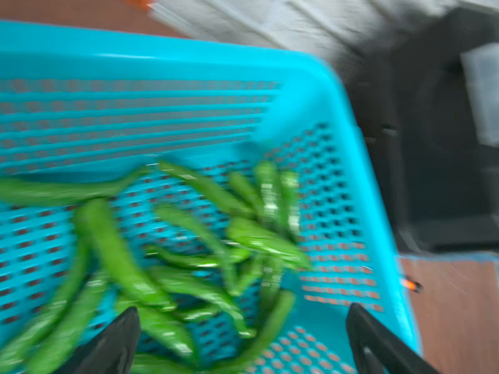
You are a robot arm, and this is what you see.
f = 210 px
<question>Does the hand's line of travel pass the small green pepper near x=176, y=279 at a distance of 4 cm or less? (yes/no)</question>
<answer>no</answer>
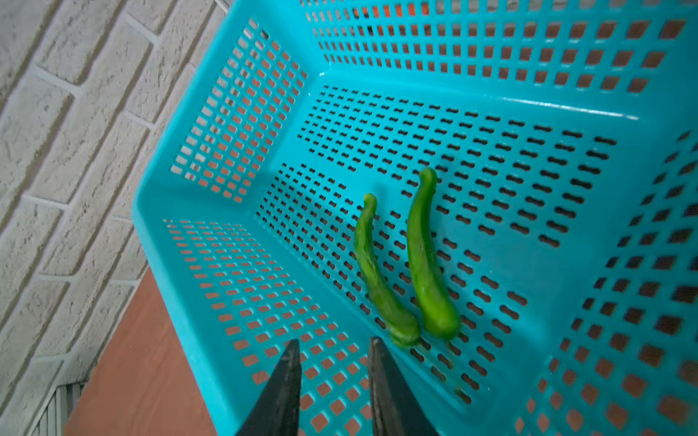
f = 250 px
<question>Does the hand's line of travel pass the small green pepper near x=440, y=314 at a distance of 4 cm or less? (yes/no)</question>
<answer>no</answer>
